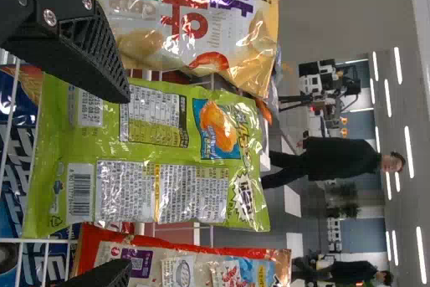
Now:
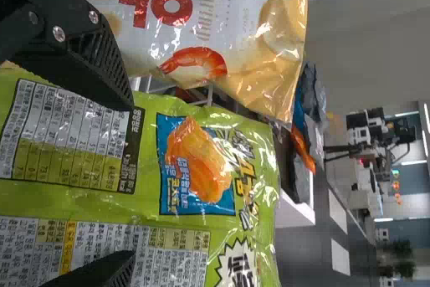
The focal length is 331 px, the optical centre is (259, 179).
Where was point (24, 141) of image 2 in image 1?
[131, 120]
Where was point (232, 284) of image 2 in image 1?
[241, 197]
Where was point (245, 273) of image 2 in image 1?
[247, 191]
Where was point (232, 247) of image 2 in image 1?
[240, 177]
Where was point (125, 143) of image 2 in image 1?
[179, 118]
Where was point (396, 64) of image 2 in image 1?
[346, 18]
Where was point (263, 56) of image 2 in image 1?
[251, 55]
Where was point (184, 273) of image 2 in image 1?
[216, 191]
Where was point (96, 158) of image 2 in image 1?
[167, 128]
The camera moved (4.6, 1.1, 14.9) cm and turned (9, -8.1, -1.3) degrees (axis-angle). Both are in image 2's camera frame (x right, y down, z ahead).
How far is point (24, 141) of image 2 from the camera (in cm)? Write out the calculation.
Match in image 1: (131, 120)
Lens distortion: small
Corrected for the turn = (131, 120) rotated by (-9, 8.1, 1.3) degrees = (185, 172)
Disparity in x = 185 - 24 = 161 px
Pixels from centre = 185 - 259 = -74 px
Depth = (focal length * move right - pixels from centre * move ahead) / disparity = (331 * 4.6 - (-74) * 14.9) / 161 = (1522.6 - (-1102.6)) / 161 = 2625.2 / 161 = 16.3 cm
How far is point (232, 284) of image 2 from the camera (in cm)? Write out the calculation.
Match in image 1: (241, 197)
Lens distortion: small
Corrected for the turn = (241, 197) rotated by (-9, 8.1, 1.3) degrees = (287, 250)
Disparity in x = 287 - 232 = 55 px
Pixels from centre = 287 - 259 = 28 px
Depth = (focal length * move right - pixels from centre * move ahead) / disparity = (331 * 4.6 - 28 * 14.9) / 55 = (1522.6 - 417.2) / 55 = 1105.4 / 55 = 20.1 cm
